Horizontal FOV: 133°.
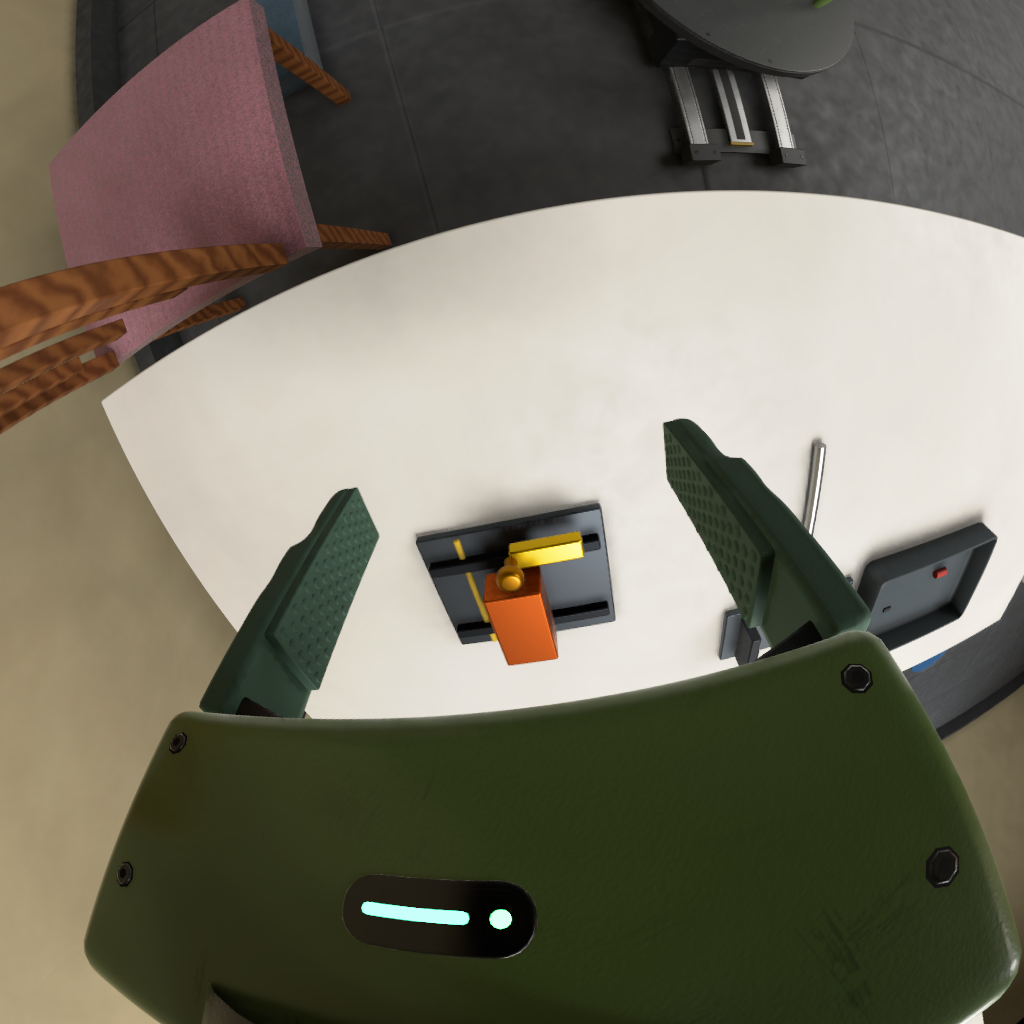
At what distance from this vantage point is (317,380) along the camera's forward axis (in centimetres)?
26.5

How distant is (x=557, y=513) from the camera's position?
0.312 meters

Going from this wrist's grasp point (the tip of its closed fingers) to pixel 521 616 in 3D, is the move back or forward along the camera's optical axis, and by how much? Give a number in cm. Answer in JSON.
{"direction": "forward", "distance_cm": 14.8}

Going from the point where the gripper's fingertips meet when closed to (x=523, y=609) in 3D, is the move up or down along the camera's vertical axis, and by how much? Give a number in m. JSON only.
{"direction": "down", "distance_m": 0.075}

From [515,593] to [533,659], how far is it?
6.7 cm

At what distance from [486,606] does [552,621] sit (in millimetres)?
61

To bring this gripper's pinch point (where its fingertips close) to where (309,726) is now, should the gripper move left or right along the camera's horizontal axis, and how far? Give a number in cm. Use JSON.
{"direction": "left", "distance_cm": 2.7}

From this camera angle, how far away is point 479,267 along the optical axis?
22.8 centimetres

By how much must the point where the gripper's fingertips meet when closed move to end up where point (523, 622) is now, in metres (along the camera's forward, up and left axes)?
(0.152, -0.086, -0.008)

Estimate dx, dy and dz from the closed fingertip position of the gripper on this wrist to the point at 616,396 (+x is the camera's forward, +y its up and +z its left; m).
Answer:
(0.124, 0.064, -0.067)

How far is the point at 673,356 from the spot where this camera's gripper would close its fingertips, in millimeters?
173

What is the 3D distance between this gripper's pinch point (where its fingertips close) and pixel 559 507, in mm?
173

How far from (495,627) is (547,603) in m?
0.041

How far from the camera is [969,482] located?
289mm

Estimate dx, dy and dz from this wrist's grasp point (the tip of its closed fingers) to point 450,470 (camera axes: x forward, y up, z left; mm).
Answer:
(155, 19, 42)

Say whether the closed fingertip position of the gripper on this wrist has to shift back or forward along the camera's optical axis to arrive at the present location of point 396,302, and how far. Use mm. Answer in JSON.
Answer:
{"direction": "forward", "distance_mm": 93}

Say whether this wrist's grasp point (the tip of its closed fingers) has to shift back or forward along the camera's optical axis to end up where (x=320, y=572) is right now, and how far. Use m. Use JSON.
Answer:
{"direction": "back", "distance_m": 0.032}

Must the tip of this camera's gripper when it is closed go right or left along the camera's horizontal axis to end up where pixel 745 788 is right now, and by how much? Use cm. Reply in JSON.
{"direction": "right", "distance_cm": 2.3}

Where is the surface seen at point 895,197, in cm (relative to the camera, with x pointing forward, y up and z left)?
(62.6, 83.2, -101.4)

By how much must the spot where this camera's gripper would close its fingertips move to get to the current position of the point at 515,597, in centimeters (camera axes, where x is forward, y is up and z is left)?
(14.0, -6.6, -0.3)
